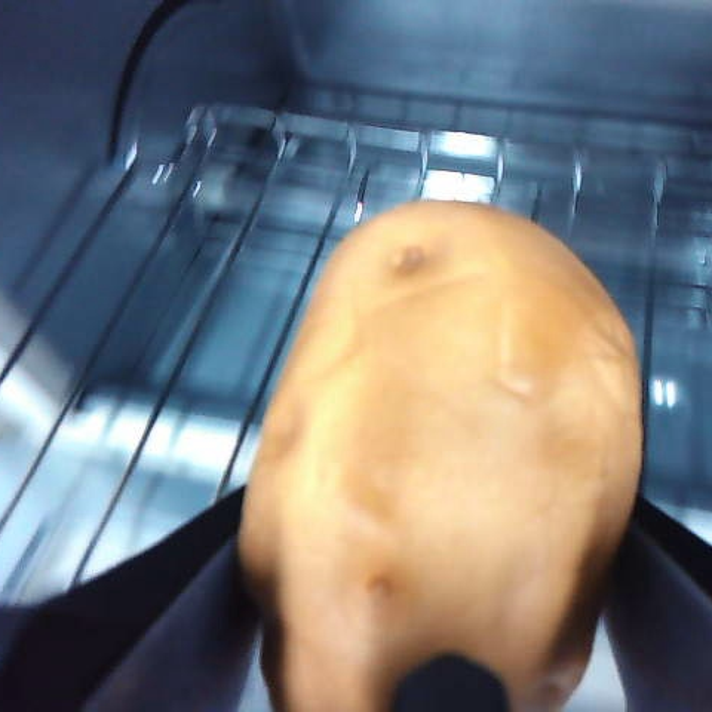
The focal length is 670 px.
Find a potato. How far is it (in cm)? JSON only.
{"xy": [441, 488], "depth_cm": 7.8}
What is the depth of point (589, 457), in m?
0.086
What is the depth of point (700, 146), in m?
0.299
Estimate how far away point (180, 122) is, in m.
0.235
